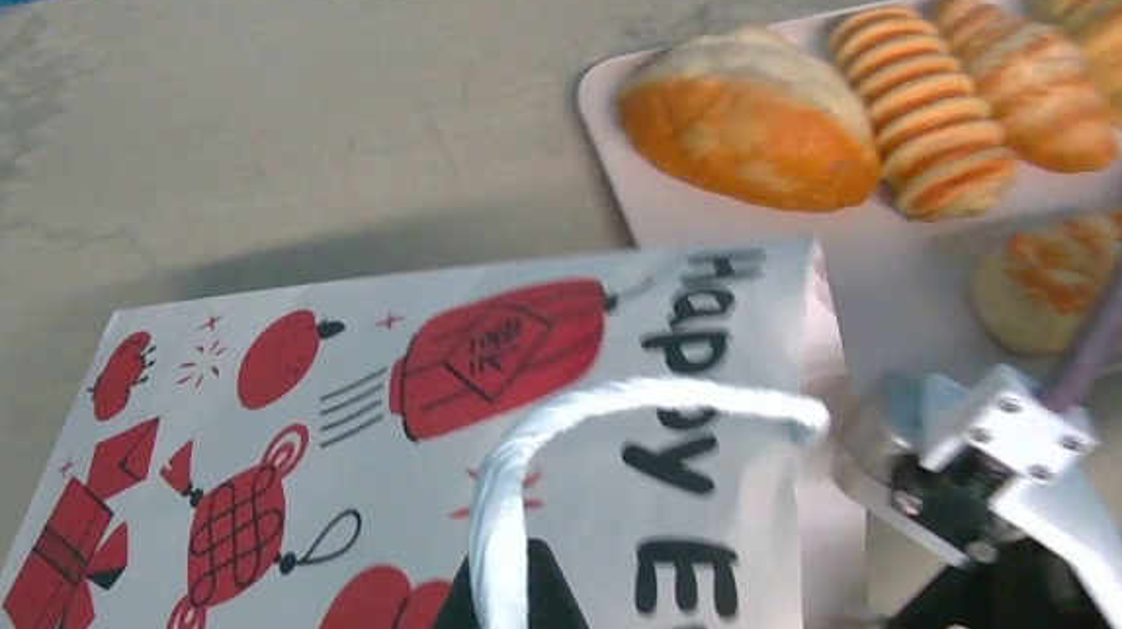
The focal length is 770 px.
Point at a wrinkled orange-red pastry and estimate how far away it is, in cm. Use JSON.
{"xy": [741, 116], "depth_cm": 40.1}
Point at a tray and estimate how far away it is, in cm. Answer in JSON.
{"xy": [898, 272], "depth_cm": 41.5}
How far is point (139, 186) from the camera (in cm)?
45.6
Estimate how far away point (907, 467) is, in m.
0.184
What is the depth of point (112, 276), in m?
0.428
